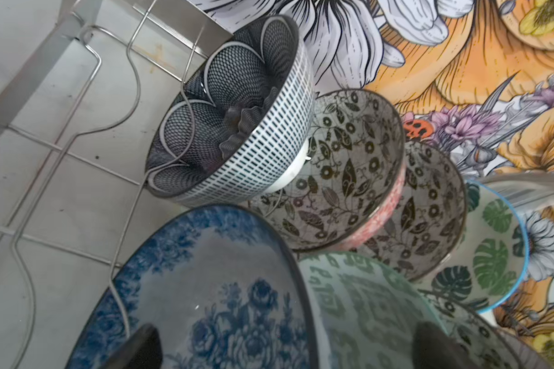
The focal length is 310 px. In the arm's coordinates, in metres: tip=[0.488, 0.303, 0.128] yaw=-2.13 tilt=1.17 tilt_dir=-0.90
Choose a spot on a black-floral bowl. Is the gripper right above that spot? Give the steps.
Black-floral bowl: at (340, 171)
Where the gripper would land: (194, 355)
Error right in the picture: about 0.102 m
Error up in the picture: about 0.125 m
Picture right, in the arm's axes = (cos(yaw), sin(yaw)) = (cos(-2.13), sin(-2.13)) = (-0.531, -0.848)
Picture up, in the arm's axes = (-sin(yaw), cos(yaw)) = (0.848, -0.531)
Move = error right * picture right + error up * picture up = 0.102 * (-0.531, -0.848) + 0.125 * (0.848, -0.531) = (0.052, -0.153) m
New position = tip + move = (0.488, 0.303) + (0.052, -0.153) = (0.540, 0.150) m
Distance to move = sqrt(0.052^2 + (-0.153)^2) = 0.162 m
Lined up (within 0.02 m)? 0.162 >= 0.02, so no
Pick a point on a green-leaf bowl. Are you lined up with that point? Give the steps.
Green-leaf bowl: at (493, 250)
Where the gripper would land: (194, 355)
Error right in the picture: about 0.254 m
Error up in the picture: about 0.083 m
Picture right, in the arm's axes = (cos(yaw), sin(yaw)) = (cos(-2.13), sin(-2.13)) = (-0.531, -0.848)
Picture up, in the arm's axes = (-sin(yaw), cos(yaw)) = (0.848, -0.531)
Move = error right * picture right + error up * picture up = 0.254 * (-0.531, -0.848) + 0.083 * (0.848, -0.531) = (-0.064, -0.259) m
New position = tip + move = (0.488, 0.303) + (-0.064, -0.259) = (0.424, 0.044) m
Distance to move = sqrt((-0.064)^2 + (-0.259)^2) = 0.267 m
Lined up (within 0.02 m)? 0.267 >= 0.02, so no
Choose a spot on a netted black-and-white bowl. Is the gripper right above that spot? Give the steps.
Netted black-and-white bowl: at (237, 113)
Where the gripper would land: (194, 355)
Error right in the picture: about 0.006 m
Error up in the picture: about 0.132 m
Picture right, in the arm's axes = (cos(yaw), sin(yaw)) = (cos(-2.13), sin(-2.13)) = (-0.531, -0.848)
Picture up, in the arm's axes = (-sin(yaw), cos(yaw)) = (0.848, -0.531)
Move = error right * picture right + error up * picture up = 0.006 * (-0.531, -0.848) + 0.132 * (0.848, -0.531) = (0.109, -0.075) m
New position = tip + move = (0.488, 0.303) + (0.109, -0.075) = (0.597, 0.228) m
Distance to move = sqrt(0.109^2 + (-0.075)^2) = 0.132 m
Lined up (within 0.02 m)? 0.132 >= 0.02, so no
